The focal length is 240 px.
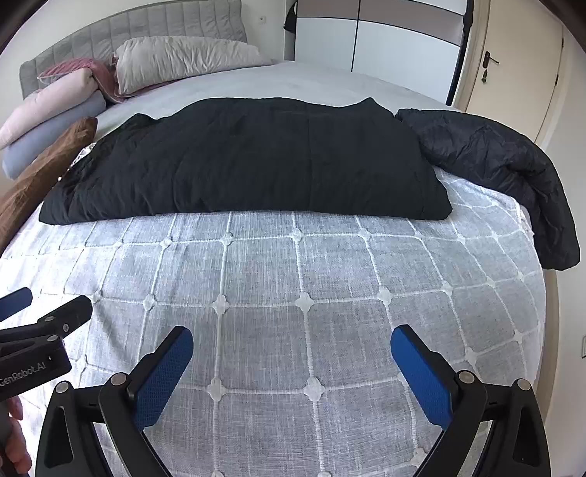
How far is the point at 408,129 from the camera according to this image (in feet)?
1.060

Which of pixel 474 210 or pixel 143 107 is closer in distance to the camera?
pixel 474 210

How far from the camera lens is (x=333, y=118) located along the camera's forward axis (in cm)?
34.4

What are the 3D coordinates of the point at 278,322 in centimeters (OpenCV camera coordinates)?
(-1.1, 6.6, 18.0)

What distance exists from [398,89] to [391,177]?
1018 millimetres

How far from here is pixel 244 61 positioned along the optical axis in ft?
3.480

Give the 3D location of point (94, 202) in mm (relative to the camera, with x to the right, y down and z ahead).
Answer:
(-269, -57, 241)

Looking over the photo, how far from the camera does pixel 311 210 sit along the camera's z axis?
0.862 feet

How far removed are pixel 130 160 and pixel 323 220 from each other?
0.902 ft

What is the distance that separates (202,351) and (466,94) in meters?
2.414

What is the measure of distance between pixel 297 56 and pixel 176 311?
2.595m

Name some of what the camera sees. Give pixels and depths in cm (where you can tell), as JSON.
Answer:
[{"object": "black garment", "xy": [245, 161], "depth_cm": 25.5}, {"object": "shiny quilted jacket", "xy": [493, 161]}]

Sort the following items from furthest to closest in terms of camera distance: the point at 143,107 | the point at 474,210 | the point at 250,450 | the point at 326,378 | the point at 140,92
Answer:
the point at 140,92 > the point at 143,107 > the point at 474,210 > the point at 326,378 > the point at 250,450

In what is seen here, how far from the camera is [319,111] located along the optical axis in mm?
381

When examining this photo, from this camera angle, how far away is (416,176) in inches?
10.24

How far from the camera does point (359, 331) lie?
17.6 centimetres

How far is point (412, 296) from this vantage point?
0.199 metres

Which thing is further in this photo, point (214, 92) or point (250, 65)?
point (250, 65)
